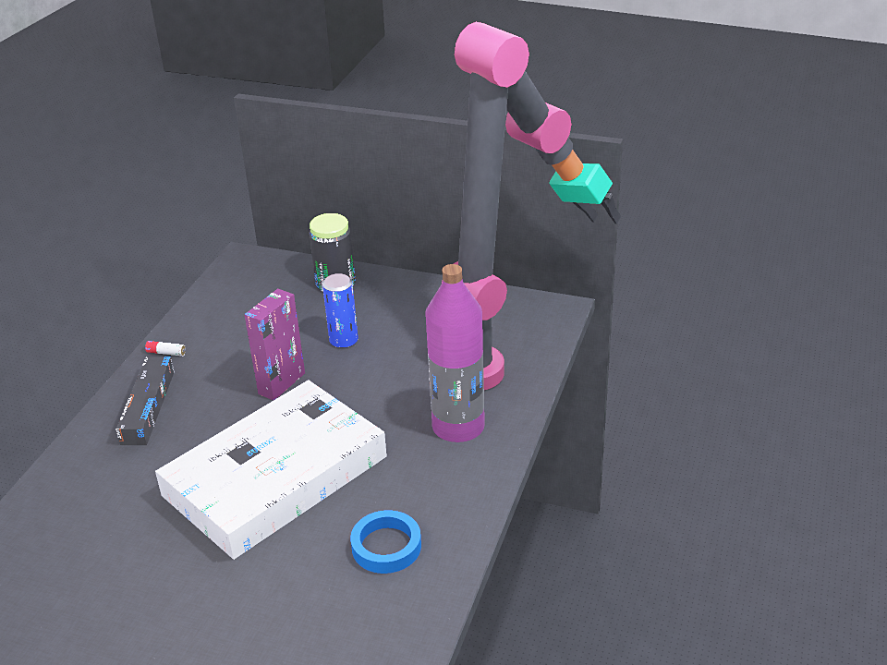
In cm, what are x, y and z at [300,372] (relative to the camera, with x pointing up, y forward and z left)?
(-7.1, 202.7, 25.3)

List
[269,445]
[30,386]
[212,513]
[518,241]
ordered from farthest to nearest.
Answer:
1. [30,386]
2. [518,241]
3. [269,445]
4. [212,513]

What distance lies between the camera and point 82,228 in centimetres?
384.0

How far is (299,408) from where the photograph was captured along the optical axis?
6.166 feet

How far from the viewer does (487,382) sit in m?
1.972

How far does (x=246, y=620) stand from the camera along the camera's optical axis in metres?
1.603

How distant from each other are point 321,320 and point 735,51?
3.214 metres

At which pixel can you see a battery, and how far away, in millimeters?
[165, 348], 2088 millimeters

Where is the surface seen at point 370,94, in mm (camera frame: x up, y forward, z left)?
(953, 4590, 291)

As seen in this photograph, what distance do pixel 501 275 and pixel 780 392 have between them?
1.040m

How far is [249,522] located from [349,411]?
0.272 m

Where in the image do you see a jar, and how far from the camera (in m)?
[331, 247], 2.168 m

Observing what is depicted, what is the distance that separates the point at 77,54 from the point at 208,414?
356.5 cm

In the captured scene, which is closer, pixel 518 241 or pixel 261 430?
pixel 261 430

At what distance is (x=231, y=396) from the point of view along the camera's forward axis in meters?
1.997

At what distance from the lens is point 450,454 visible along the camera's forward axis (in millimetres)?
1857

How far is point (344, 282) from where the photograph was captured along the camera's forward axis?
79.92 inches

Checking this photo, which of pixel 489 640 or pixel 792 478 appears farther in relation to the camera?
pixel 792 478

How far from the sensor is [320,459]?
1.780 metres
